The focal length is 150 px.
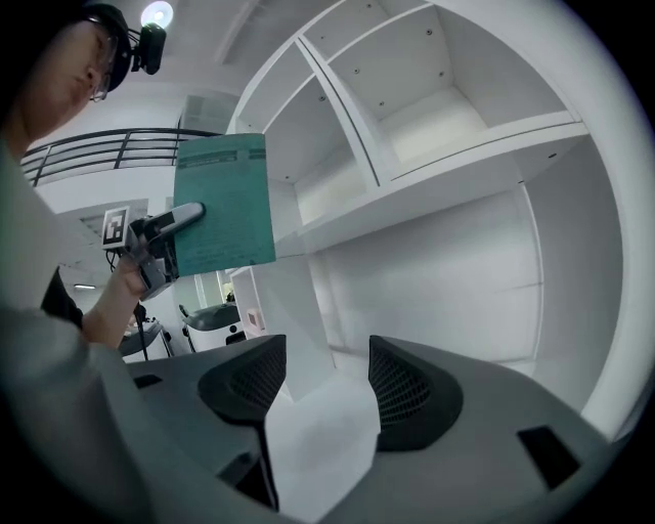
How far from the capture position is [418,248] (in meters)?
0.393

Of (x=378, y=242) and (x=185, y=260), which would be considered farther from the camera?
(x=378, y=242)

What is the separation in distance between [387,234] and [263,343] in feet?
1.476

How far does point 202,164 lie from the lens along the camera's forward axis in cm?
20.1

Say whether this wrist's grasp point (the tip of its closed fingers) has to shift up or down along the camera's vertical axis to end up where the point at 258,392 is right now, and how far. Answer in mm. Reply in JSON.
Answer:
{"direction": "down", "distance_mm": 18}

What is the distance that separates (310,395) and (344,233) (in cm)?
57.1

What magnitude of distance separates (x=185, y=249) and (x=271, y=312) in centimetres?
32.1

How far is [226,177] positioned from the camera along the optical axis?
0.720 feet

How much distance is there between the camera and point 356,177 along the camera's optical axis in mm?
451

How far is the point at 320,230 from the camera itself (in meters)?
0.281

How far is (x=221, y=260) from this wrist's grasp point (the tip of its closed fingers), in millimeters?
201

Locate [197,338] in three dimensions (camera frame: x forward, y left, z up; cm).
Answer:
(83.8, 92.0, -55.5)

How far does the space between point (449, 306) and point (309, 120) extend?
630 mm

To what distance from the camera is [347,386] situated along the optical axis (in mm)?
467

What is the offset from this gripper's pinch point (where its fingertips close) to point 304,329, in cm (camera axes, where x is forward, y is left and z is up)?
(42.2, 7.3, -19.6)

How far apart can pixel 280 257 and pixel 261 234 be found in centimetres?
27.5

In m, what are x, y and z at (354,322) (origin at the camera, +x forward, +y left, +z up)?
(0.582, -0.111, -0.248)

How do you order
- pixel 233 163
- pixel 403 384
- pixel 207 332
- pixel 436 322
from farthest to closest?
pixel 207 332 → pixel 436 322 → pixel 233 163 → pixel 403 384

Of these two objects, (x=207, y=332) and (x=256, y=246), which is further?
(x=207, y=332)

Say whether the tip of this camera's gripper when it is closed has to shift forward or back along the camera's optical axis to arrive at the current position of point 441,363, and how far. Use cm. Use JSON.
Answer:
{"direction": "back", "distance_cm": 6.0}

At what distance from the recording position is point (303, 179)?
0.598m

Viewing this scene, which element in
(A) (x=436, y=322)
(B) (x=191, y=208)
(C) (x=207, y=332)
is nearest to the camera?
(B) (x=191, y=208)

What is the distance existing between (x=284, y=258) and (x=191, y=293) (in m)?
5.689

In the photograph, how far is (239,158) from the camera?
0.223 m

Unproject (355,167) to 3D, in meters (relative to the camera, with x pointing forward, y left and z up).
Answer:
(0.447, -0.093, 0.297)

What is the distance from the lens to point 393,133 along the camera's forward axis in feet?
1.146
